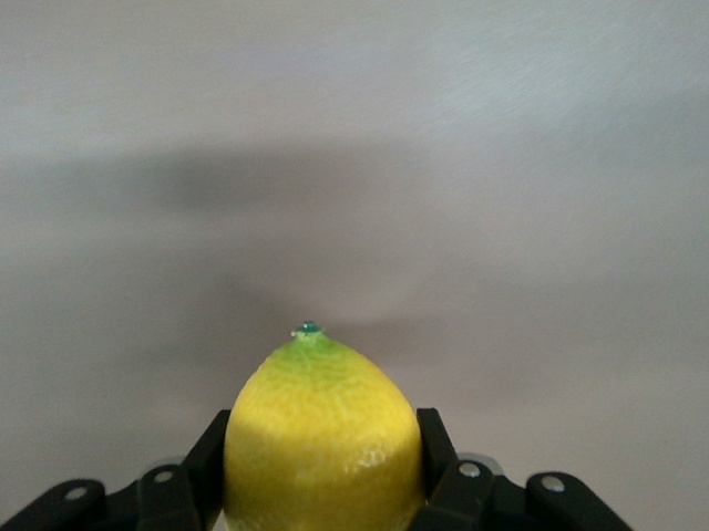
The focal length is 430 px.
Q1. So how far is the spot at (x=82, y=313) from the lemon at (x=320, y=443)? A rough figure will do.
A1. That's roughly 16 cm.

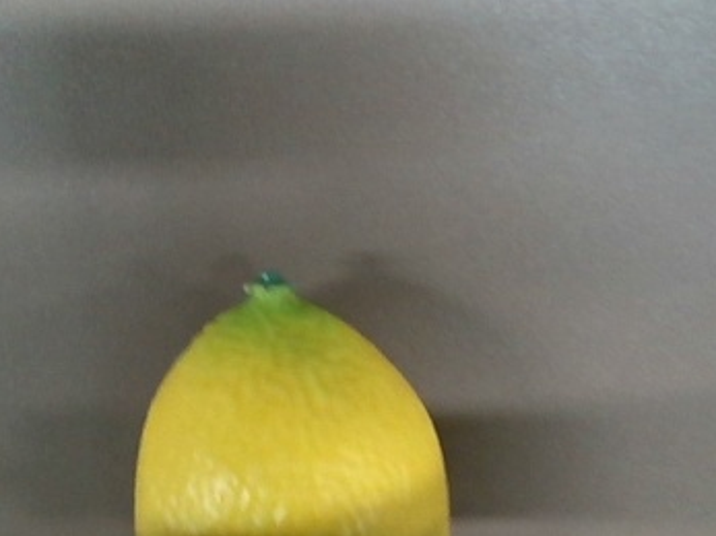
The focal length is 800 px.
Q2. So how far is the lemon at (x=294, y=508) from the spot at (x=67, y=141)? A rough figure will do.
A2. That's roughly 10 cm.

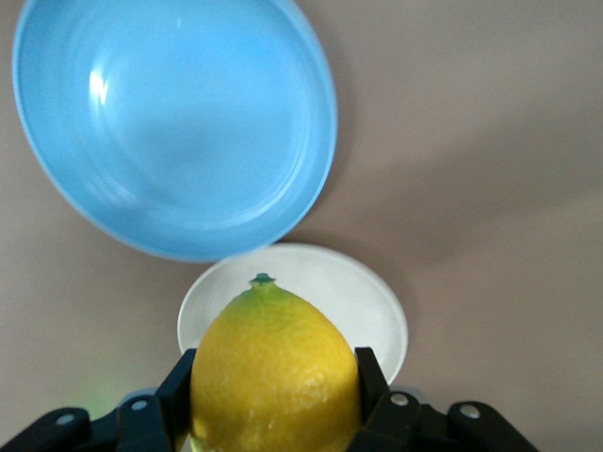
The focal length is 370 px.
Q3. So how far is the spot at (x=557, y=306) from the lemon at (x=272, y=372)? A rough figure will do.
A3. That's roughly 32 cm.

